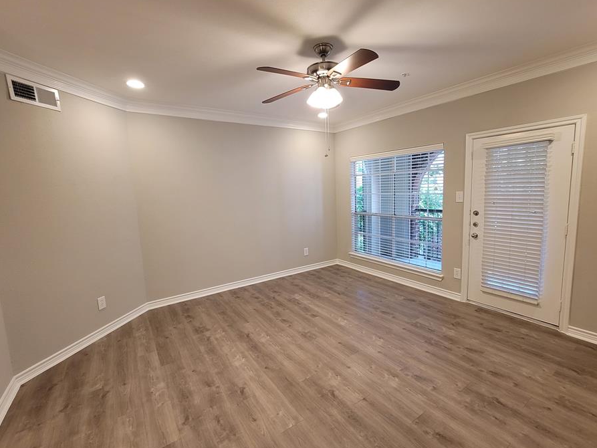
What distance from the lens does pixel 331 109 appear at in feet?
12.7

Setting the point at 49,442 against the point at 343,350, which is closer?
the point at 49,442

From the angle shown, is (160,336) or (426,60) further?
(160,336)

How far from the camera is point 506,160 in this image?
9.16 feet

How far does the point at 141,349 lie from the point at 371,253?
3.45m

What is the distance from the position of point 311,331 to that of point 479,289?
2.05m

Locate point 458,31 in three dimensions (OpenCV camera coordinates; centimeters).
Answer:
(117, -140, 194)

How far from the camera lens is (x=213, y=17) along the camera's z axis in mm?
1778

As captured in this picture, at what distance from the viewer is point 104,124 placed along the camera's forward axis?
2.99m

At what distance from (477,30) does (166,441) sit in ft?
11.2

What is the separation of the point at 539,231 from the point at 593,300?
725mm

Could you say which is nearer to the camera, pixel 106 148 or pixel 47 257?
pixel 47 257

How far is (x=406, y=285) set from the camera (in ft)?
12.9

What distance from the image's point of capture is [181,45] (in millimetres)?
2104

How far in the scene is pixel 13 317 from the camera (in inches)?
87.0

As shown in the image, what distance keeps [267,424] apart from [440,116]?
363cm

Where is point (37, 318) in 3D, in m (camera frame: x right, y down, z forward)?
(-2.19, 0.80, 2.37)

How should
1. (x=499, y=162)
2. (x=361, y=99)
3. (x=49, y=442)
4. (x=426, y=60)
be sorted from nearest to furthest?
(x=49, y=442) < (x=426, y=60) < (x=499, y=162) < (x=361, y=99)

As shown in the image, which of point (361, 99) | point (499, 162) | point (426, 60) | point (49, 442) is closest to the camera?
point (49, 442)

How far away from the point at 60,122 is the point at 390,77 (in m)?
3.17

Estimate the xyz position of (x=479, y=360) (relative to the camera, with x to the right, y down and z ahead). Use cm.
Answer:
(151, 114, 219)

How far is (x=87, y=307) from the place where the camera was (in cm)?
278

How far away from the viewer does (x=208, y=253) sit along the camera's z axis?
390cm
